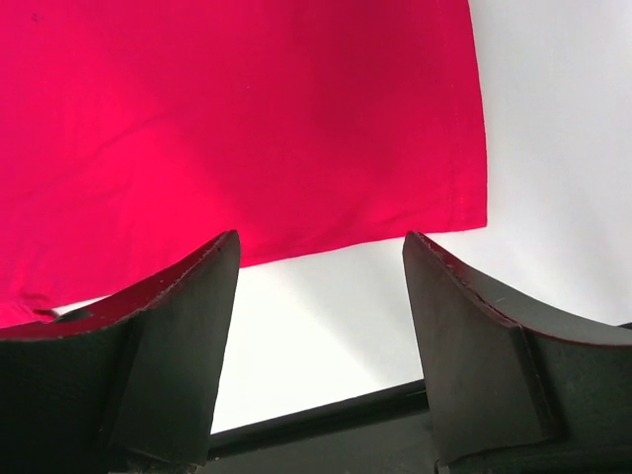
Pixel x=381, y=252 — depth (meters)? 0.269
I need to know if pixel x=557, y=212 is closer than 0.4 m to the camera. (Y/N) Y
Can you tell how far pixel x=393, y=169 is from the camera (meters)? 0.244
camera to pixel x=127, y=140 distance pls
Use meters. 0.284
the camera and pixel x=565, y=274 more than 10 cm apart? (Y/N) Y
